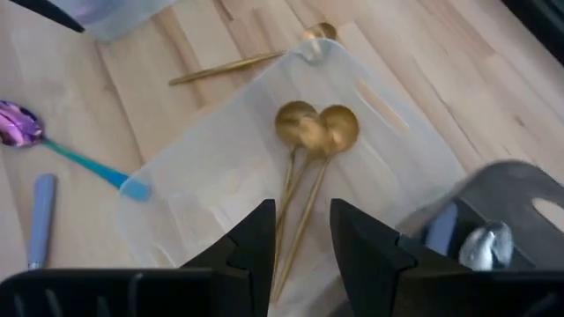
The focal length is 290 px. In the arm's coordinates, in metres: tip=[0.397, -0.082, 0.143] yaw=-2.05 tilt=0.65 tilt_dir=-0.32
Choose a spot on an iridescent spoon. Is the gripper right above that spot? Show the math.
Iridescent spoon: pixel (22, 135)
Going straight down, the gripper lands at: (313, 228)
Error right in the picture: about -0.287 m
Error up in the picture: about 0.091 m
Picture right, in the arm's axes = (cos(yaw), sin(yaw)) = (cos(-2.05), sin(-2.05)) = (-0.461, -0.887)
Picture up, in the arm's axes = (-sin(yaw), cos(yaw)) = (0.887, -0.461)
Move = error right * picture right + error up * picture up = -0.287 * (-0.461, -0.887) + 0.091 * (0.887, -0.461) = (0.213, 0.213) m
New position = tip + move = (0.397, -0.082) + (0.213, 0.213) = (0.610, 0.131) m
Length of the move = sqrt(0.213^2 + 0.213^2) = 0.301 m
Lined up (within 0.02 m)? 0.301 >= 0.02, so no
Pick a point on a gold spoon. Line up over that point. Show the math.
Gold spoon: pixel (322, 31)
Going straight down, the gripper lands at: (313, 228)
Error right in the picture: about 0.015 m
Error up in the picture: about 0.186 m
Picture right, in the arm's axes = (cos(yaw), sin(yaw)) = (cos(-2.05), sin(-2.05)) = (-0.461, -0.887)
Picture up, in the arm's axes = (-sin(yaw), cos(yaw)) = (0.887, -0.461)
Move = error right * picture right + error up * picture up = 0.015 * (-0.461, -0.887) + 0.186 * (0.887, -0.461) = (0.158, -0.099) m
New position = tip + move = (0.397, -0.082) + (0.158, -0.099) = (0.555, -0.181) m
Length of the move = sqrt(0.158^2 + (-0.099)^2) = 0.186 m
Already lined up (within 0.02 m)? 0.186 >= 0.02, so no
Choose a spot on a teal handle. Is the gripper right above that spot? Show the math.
Teal handle: pixel (137, 190)
Going straight down, the gripper lands at: (313, 228)
Error right in the picture: about -0.166 m
Error up in the picture: about 0.035 m
Picture right, in the arm's axes = (cos(yaw), sin(yaw)) = (cos(-2.05), sin(-2.05)) = (-0.461, -0.887)
Picture up, in the arm's axes = (-sin(yaw), cos(yaw)) = (0.887, -0.461)
Move = error right * picture right + error up * picture up = -0.166 * (-0.461, -0.887) + 0.035 * (0.887, -0.461) = (0.108, 0.131) m
New position = tip + move = (0.397, -0.082) + (0.108, 0.131) = (0.505, 0.049) m
Length of the move = sqrt(0.108^2 + 0.131^2) = 0.170 m
Lined up (within 0.02 m)? 0.170 >= 0.02, so no
